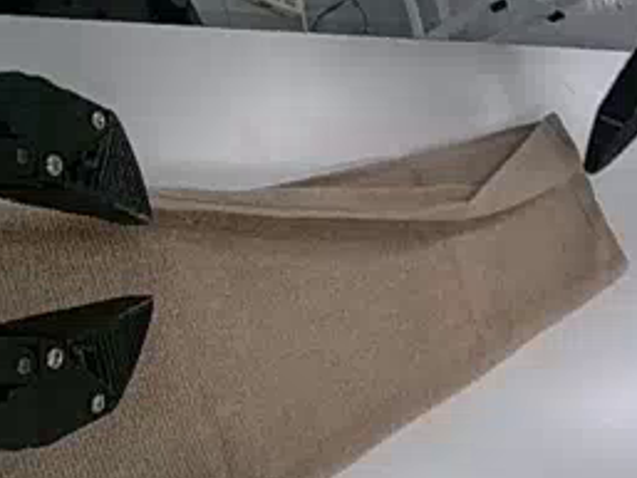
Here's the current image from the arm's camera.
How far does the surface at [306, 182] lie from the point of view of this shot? roughly 31cm
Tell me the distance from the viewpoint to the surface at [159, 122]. roughly 27cm
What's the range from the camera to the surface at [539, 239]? roughly 42cm
